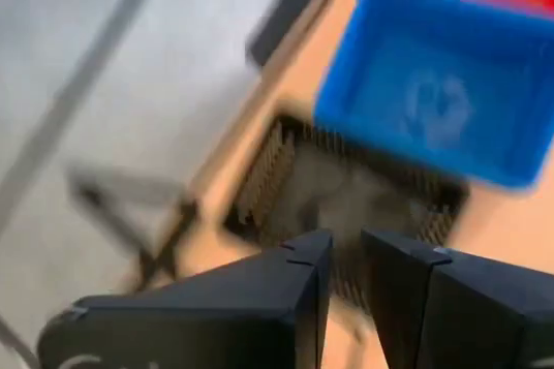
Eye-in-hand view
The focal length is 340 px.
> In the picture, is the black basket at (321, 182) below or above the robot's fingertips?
Above
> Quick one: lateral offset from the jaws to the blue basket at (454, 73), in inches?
Right: 4.5 inches
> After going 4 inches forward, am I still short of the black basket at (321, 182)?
Yes
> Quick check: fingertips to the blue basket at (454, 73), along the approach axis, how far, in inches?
8.6 inches
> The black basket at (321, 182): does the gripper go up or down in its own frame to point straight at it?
Down
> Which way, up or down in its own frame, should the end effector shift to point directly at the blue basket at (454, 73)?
Up
